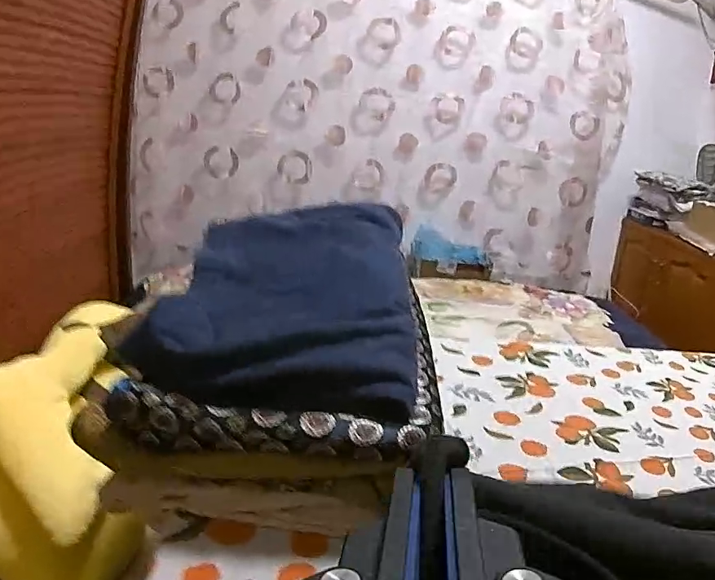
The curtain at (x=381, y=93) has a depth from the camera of 1938 mm.
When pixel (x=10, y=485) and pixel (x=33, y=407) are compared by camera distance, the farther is pixel (x=33, y=407).
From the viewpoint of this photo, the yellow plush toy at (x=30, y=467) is 318 mm away.
